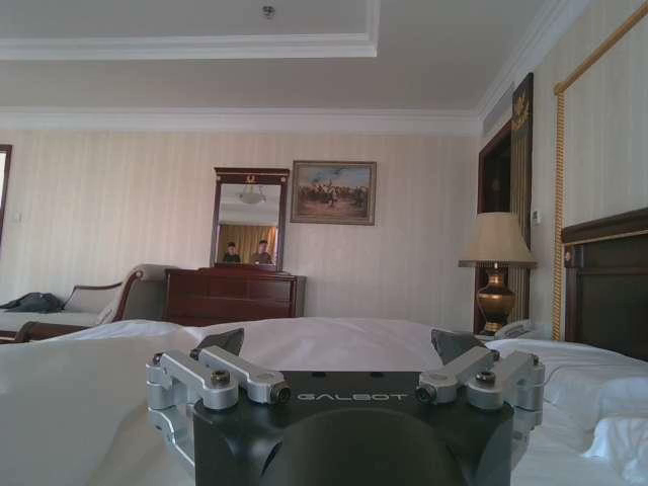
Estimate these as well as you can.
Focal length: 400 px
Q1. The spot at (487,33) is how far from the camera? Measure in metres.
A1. about 2.506 metres

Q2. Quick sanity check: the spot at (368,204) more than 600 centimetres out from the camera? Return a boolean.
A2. false

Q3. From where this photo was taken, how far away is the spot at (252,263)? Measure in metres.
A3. about 3.780 metres

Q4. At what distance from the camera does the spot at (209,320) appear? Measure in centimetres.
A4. about 331.9 centimetres

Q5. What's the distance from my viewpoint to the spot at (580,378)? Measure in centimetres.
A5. about 106.3 centimetres

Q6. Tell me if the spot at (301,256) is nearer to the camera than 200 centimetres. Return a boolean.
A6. false

